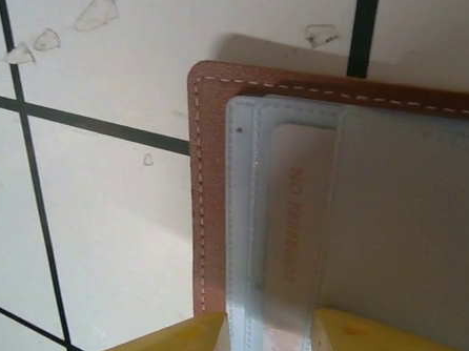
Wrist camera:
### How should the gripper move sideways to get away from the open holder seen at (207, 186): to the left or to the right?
right

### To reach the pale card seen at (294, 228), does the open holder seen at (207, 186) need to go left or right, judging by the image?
right

